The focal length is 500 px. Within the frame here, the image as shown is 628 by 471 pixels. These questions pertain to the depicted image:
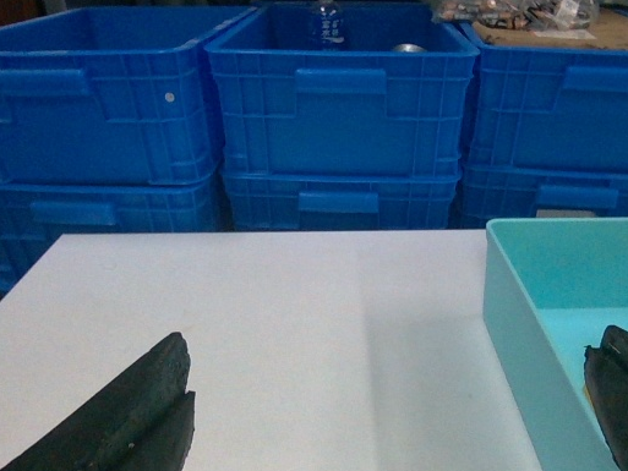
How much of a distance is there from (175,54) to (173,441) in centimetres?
50.0

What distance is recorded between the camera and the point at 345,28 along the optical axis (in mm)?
868

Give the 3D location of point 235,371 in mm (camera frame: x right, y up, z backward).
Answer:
(-65, -115, -425)

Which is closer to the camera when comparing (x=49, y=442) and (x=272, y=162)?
(x=49, y=442)

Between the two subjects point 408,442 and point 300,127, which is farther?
point 300,127

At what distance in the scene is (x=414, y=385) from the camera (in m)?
0.40

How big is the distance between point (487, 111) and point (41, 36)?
2.109 feet

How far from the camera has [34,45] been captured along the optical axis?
2.389ft

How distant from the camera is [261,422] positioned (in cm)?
37.8

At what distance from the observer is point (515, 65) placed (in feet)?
1.88

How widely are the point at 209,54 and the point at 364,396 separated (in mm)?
401

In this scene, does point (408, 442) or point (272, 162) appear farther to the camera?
point (272, 162)

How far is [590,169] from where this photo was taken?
62.7 cm

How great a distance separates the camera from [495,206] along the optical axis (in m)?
0.67

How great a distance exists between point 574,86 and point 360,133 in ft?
0.85

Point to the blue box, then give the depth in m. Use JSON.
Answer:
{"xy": [524, 327], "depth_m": 0.343}

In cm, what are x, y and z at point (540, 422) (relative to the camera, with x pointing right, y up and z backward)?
(15.2, -12.6, -32.3)

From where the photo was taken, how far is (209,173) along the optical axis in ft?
2.05
